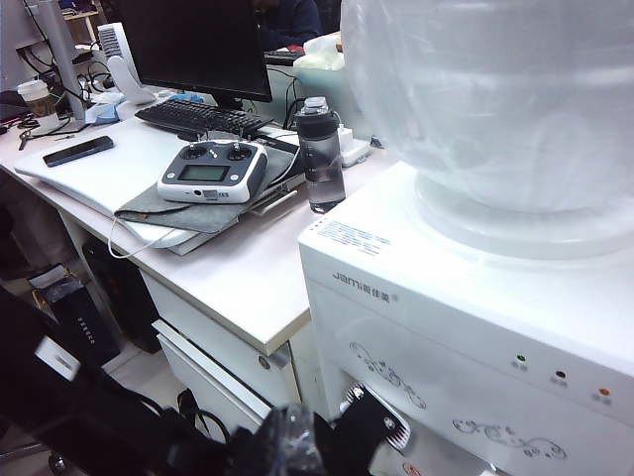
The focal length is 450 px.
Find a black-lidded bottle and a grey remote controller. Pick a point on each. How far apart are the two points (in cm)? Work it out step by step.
Black-lidded bottle: pixel (319, 160), depth ≈ 78.8 cm
Grey remote controller: pixel (210, 172), depth ≈ 78.8 cm
Gap across the image ≈ 19.2 cm
Depth gap = 78.8 − 78.8 = 0.0 cm
Total distance = √(gap across the image² + depth gap²) = √(19.2² + 0.0²) = 19.2 cm
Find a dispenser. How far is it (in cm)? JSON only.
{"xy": [446, 328], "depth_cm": 32.3}
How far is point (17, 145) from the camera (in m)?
1.439
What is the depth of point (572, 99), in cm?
24.0
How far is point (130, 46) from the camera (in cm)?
127.3
